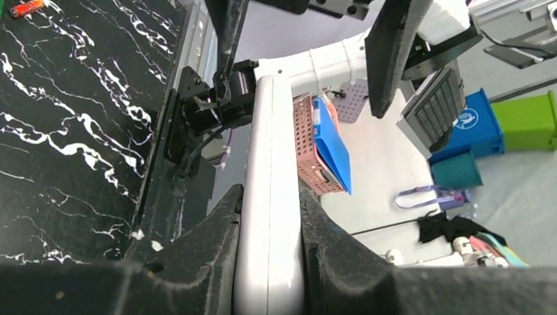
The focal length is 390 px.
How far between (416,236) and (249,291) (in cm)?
255.5

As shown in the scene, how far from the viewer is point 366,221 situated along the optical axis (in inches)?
106.23

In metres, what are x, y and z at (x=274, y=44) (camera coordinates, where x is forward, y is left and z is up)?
(0.878, 0.008, 0.256)

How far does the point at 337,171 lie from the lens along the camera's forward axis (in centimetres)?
100.8

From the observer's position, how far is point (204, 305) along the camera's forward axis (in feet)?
0.21

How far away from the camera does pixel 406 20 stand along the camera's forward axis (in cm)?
17.7

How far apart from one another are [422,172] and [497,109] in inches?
26.95

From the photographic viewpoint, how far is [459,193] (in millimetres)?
2584

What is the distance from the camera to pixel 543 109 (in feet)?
8.21

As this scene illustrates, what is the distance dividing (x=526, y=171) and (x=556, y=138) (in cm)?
28.4

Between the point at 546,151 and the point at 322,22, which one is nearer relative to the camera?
the point at 322,22

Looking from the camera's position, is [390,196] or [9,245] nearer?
[9,245]

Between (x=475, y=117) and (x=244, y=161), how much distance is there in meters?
2.34

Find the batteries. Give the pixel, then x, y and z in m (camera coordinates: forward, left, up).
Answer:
(31, 6), at (0.430, 0.280, 0.170)

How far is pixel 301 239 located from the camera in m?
0.10

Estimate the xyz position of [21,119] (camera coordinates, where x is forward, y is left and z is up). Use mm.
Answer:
(393, 263, 39)

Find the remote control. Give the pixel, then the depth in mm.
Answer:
(272, 123), 145 mm

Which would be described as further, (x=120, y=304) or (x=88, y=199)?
(x=88, y=199)

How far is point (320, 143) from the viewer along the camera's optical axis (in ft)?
3.10
